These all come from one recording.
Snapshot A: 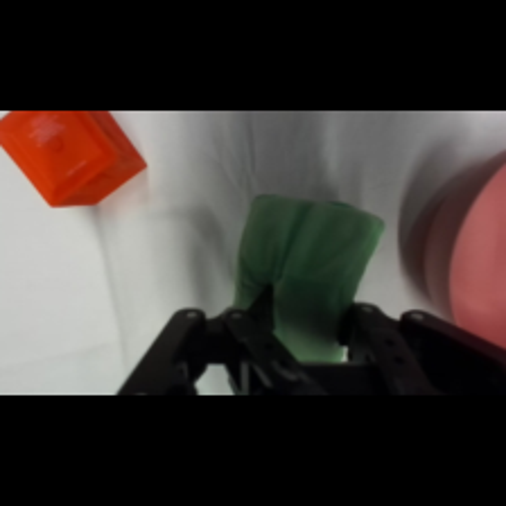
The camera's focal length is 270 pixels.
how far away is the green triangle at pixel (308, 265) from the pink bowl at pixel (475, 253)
roughly 184 mm

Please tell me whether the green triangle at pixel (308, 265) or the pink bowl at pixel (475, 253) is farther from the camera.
the pink bowl

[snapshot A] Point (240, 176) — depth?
roughly 215 mm

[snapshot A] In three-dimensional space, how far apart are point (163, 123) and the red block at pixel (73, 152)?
roughly 72 mm

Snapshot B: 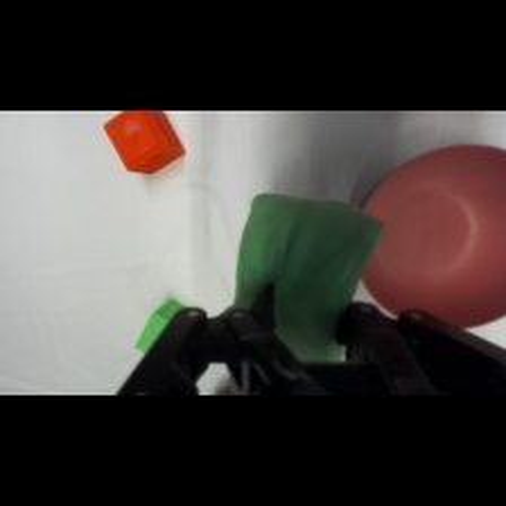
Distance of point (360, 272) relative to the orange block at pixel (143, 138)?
roughly 268 mm

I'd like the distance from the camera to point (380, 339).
roughly 92 mm

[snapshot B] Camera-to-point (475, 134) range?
roughly 289 mm

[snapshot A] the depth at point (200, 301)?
roughly 232 mm

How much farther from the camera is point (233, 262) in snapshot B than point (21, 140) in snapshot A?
198 mm

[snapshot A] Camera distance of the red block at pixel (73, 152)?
roughly 159 mm

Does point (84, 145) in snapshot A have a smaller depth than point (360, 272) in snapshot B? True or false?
false

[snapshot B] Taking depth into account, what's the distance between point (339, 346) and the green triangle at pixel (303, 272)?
roughly 42 mm

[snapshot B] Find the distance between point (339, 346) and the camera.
roughly 135 mm

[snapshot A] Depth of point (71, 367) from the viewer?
roughly 240 mm

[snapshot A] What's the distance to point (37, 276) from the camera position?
roughly 224 mm

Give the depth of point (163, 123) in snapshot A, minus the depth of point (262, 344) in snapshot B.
116 mm

